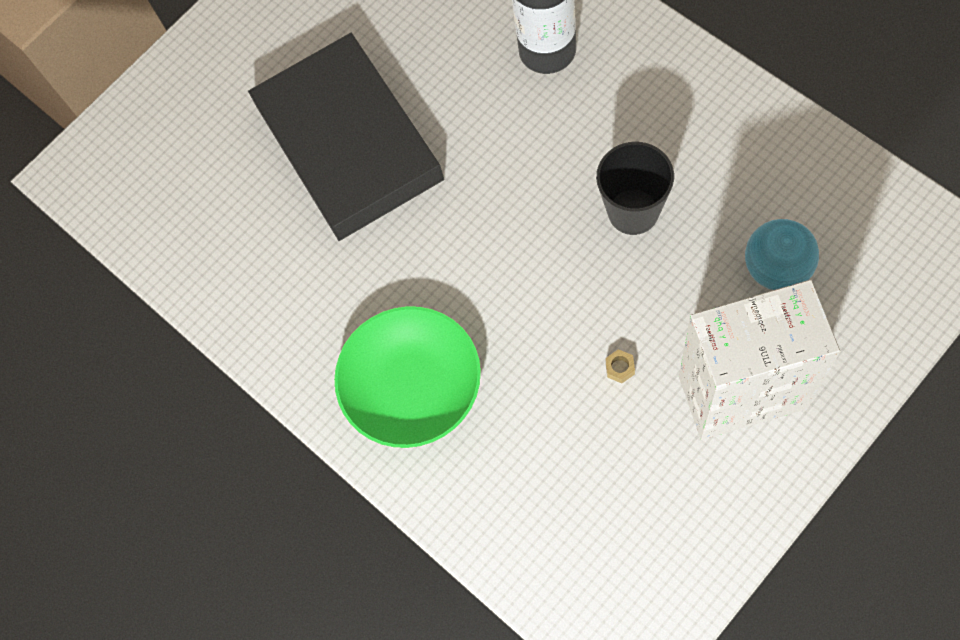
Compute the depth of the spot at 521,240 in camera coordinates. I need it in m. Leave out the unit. 1.190
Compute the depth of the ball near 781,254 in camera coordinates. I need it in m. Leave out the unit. 1.091
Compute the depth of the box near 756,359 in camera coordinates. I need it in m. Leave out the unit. 0.951
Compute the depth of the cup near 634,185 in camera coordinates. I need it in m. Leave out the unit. 1.186
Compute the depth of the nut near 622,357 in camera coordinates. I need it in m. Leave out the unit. 1.130
